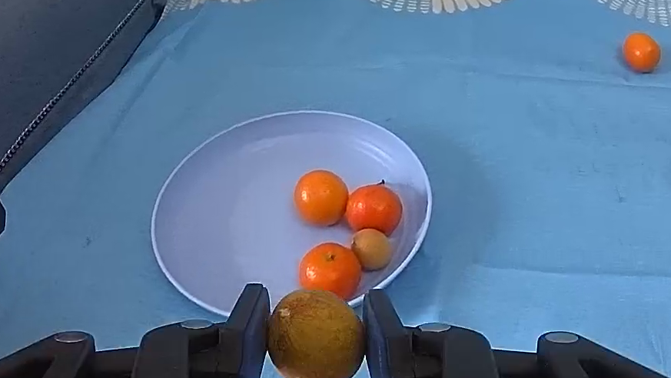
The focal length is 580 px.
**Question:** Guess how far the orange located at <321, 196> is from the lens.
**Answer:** 38.7 centimeters.

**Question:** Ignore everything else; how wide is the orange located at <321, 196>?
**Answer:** 3.6 centimeters.

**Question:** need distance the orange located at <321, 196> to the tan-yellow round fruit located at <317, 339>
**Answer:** 26.7 centimeters.

